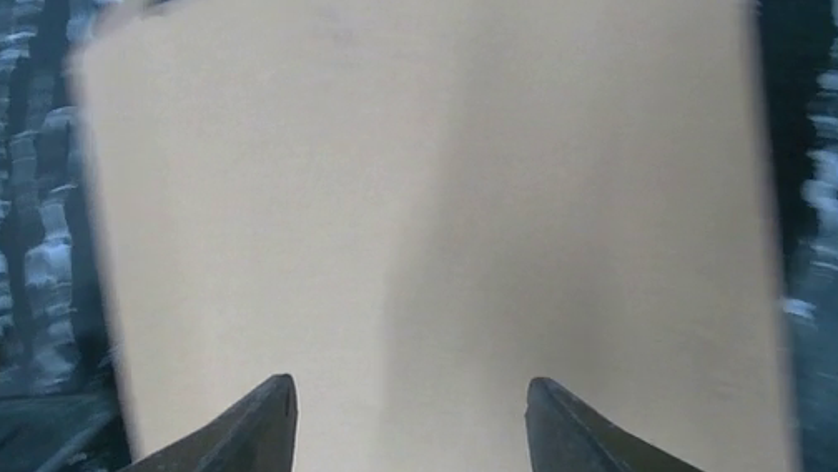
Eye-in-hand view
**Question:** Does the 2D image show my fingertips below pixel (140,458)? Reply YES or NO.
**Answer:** NO

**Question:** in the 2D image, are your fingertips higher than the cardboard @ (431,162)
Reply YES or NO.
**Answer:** NO

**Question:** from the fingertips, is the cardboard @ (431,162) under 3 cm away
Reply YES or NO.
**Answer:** NO

